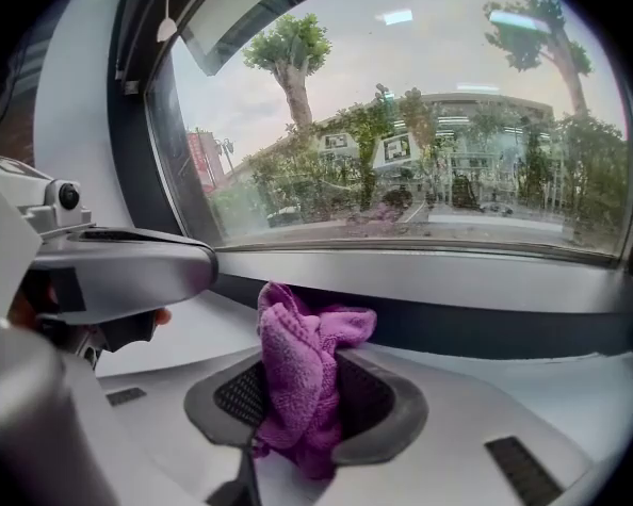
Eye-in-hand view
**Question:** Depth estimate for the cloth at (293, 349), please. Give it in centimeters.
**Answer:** 7.7 cm

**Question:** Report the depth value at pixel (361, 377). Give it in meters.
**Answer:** 0.070 m

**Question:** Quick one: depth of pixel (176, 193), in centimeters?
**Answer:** 37.6 cm

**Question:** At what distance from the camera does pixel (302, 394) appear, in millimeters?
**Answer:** 71 mm

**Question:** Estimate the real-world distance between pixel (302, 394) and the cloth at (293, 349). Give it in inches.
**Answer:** 1.1 in

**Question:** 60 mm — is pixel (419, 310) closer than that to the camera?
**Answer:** No

